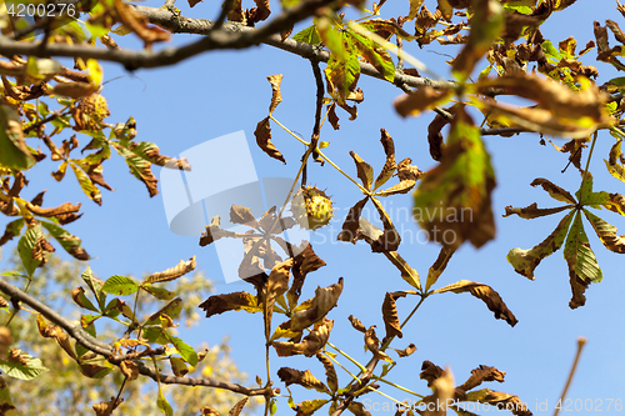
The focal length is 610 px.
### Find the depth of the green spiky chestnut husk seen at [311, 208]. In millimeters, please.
758

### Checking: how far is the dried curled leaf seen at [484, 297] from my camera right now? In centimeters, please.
66.2

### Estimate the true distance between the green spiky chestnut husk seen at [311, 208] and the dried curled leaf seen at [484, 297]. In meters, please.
0.234

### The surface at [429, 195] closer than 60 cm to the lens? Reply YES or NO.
YES

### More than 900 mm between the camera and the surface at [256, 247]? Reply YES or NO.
NO

